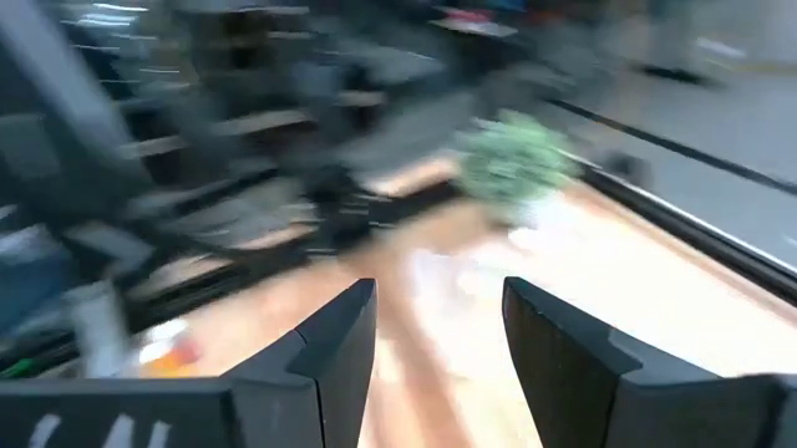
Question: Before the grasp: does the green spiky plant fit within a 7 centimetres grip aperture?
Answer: nope

